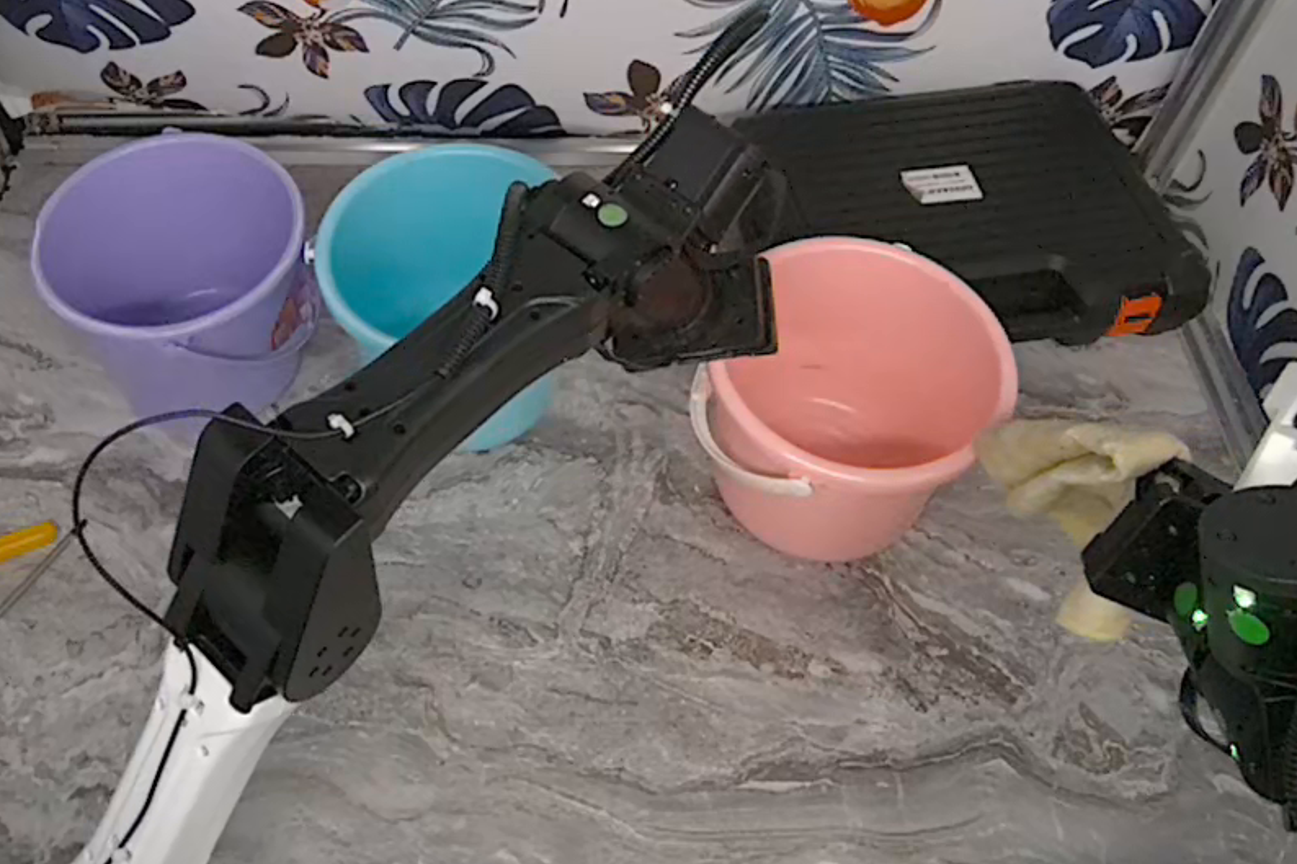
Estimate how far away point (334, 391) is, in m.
0.577
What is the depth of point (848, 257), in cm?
91.3
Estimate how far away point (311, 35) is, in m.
1.178
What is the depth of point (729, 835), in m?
0.832
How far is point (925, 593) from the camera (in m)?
0.943
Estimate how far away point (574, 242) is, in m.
0.647
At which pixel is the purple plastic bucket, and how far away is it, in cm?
(185, 258), 94.0 cm
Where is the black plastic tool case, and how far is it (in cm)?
(1105, 185), 111.5 cm
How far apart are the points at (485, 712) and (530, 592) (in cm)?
10.0
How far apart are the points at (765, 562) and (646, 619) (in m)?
0.107
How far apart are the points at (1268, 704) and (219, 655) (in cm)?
45.1
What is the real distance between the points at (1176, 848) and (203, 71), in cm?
106.0
